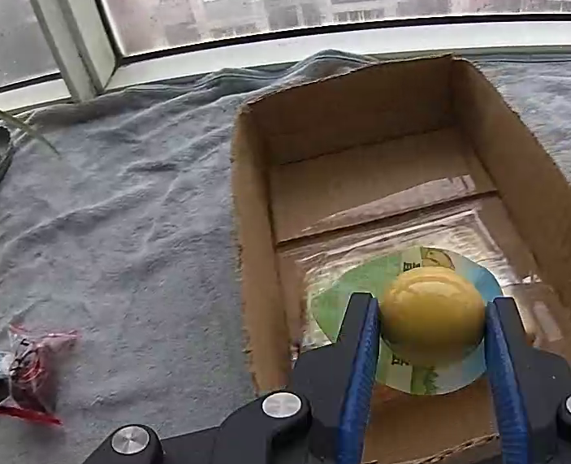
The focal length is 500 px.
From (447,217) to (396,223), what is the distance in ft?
0.109

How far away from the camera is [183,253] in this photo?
353 millimetres

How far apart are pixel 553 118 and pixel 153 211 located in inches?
12.99

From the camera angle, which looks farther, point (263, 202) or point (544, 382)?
point (263, 202)

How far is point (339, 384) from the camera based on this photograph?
8.7 centimetres

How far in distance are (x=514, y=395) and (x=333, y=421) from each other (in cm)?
3.2

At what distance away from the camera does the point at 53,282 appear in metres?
0.369

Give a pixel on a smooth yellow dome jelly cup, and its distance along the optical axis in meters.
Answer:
(432,317), 0.108 meters

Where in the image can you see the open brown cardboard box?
(261, 240)

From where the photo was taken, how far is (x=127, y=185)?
421mm

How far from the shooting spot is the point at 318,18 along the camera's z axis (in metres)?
0.471

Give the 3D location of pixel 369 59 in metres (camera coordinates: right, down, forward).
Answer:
(0.074, -0.160, 0.444)

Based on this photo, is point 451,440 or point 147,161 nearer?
point 451,440

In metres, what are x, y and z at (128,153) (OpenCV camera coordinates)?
(-0.150, -0.068, 0.453)

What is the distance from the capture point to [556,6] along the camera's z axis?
1.336ft

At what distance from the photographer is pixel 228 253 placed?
34.4cm

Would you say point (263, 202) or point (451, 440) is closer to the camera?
point (451, 440)

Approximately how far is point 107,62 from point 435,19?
0.362 meters

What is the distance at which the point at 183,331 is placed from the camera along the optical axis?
0.311 m
